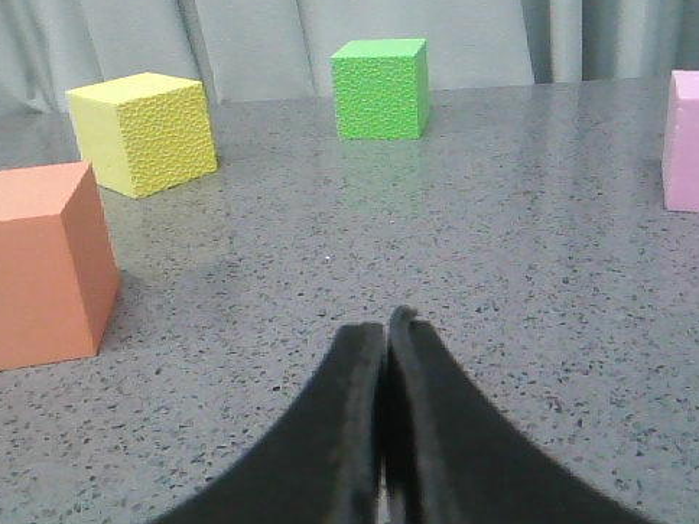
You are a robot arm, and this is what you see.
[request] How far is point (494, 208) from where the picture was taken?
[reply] 380 mm
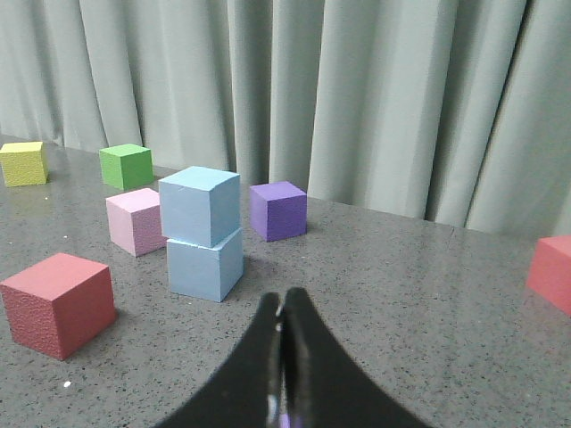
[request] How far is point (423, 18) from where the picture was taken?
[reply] 589 mm
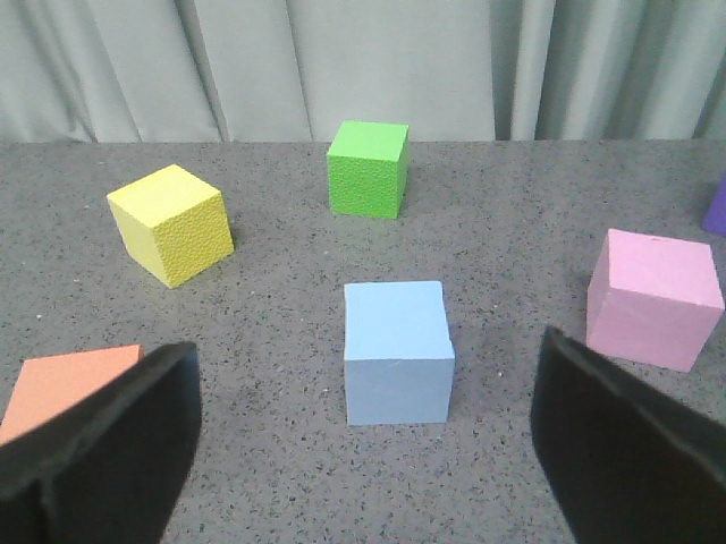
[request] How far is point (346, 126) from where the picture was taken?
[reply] 494 mm
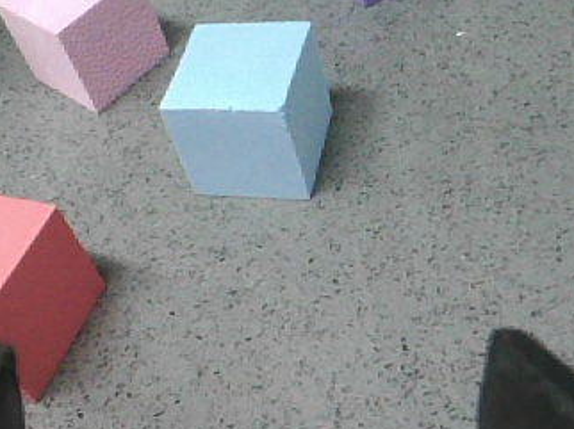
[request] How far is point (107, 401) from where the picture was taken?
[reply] 369 mm
